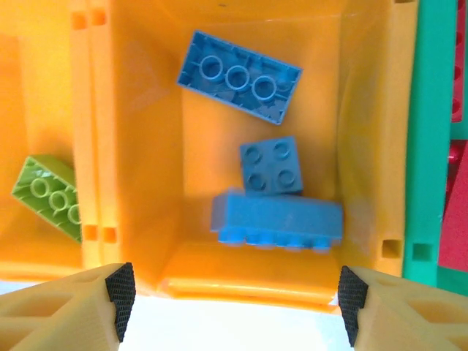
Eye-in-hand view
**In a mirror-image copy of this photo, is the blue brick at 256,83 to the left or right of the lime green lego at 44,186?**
Left.

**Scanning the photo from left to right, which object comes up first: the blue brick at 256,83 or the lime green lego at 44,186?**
The lime green lego.

